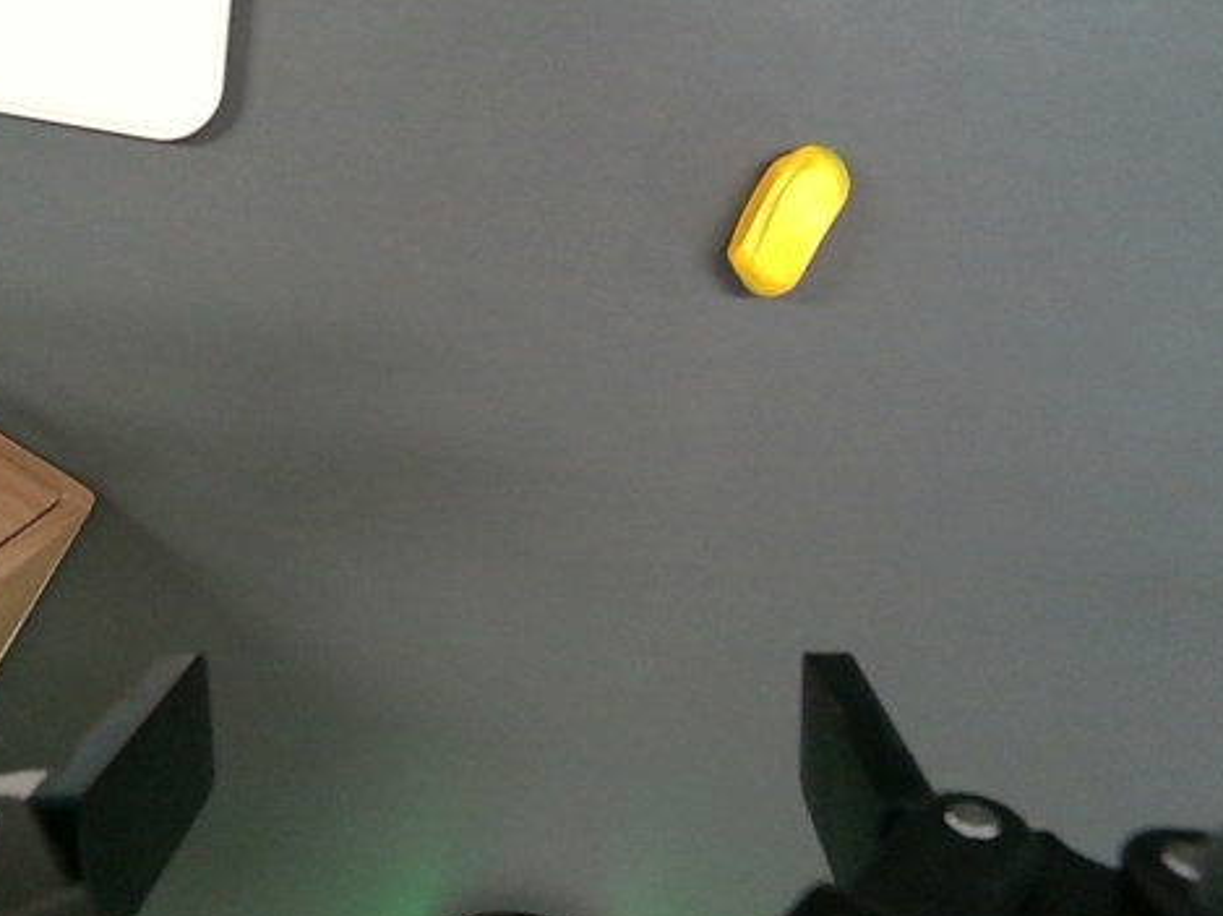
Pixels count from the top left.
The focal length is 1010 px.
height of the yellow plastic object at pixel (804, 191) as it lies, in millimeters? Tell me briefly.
It's 44 millimeters tall.
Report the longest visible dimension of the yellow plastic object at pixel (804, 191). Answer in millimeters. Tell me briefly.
close to 80 millimeters
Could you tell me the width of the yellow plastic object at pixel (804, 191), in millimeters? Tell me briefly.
41 millimeters wide.
